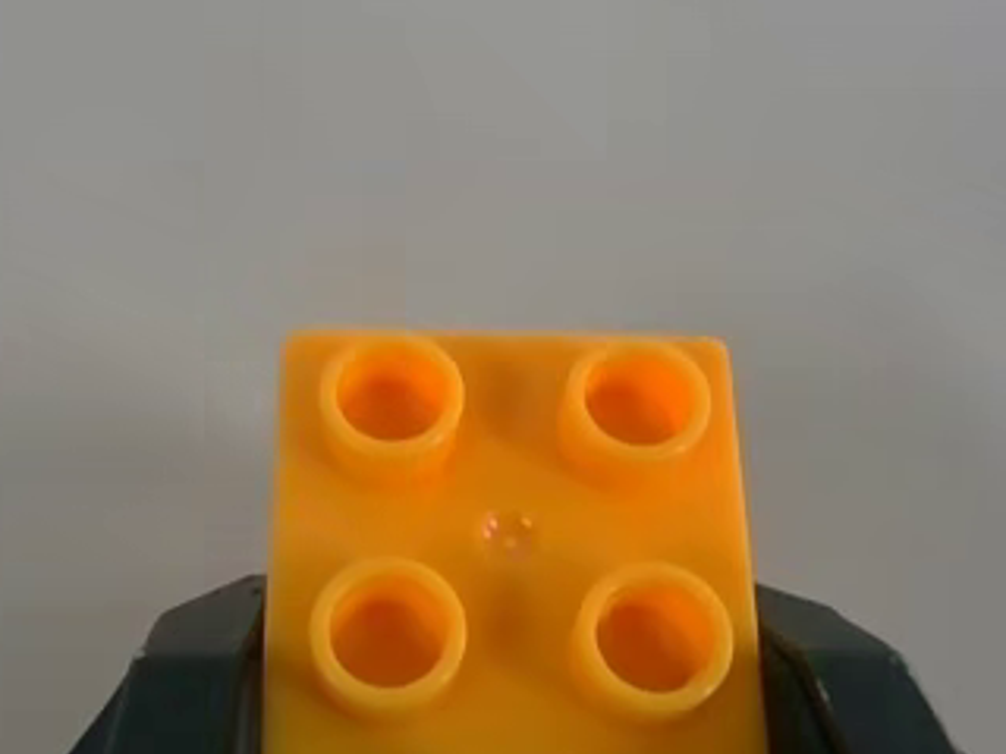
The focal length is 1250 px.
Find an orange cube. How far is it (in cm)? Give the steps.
Position in the image: (514, 582)
Opposite edges: (267, 581), (751, 588)
Apparent size = √((751 - 267)² + (588 - 581)²) = 484 px
Physical size ≈ 3.3 cm
Distance = focal length × physical size / apparent size = 1250 × 3.3 / 484 = 8.5 cm
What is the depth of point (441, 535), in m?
0.086
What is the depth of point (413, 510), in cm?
8.6
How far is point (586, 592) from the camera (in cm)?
8.4
